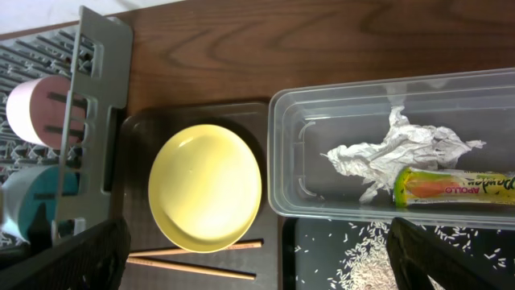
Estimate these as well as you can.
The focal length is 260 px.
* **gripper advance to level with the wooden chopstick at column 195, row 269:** 0.20 m
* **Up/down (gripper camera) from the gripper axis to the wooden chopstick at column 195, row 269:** Down
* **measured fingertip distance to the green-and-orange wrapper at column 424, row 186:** 0.27 m
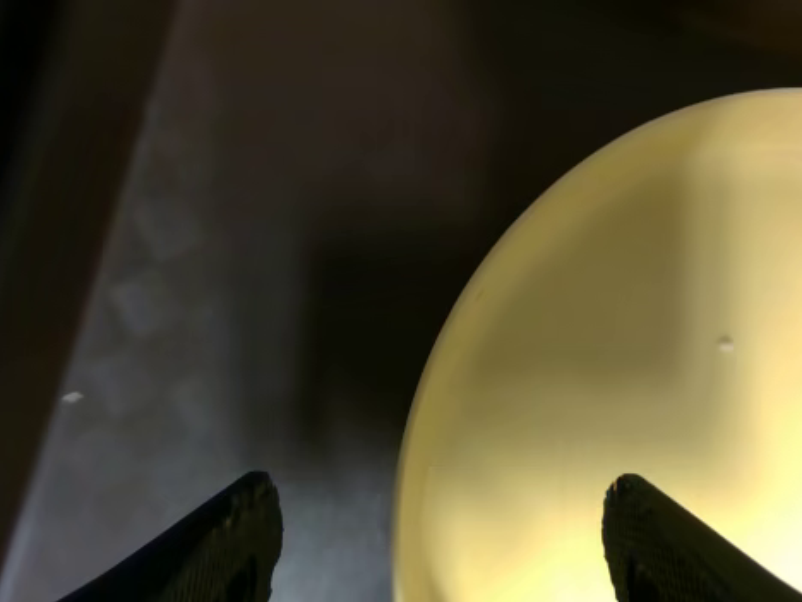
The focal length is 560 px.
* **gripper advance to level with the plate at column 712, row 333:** 0.05 m
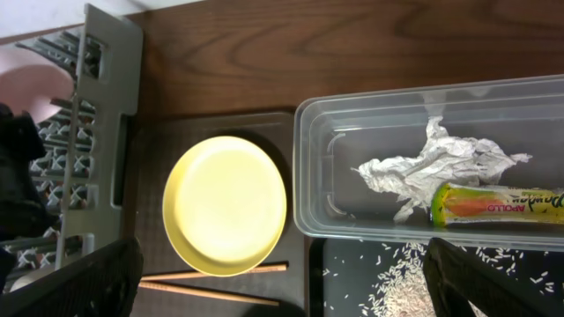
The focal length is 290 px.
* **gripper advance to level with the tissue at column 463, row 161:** 0.20 m
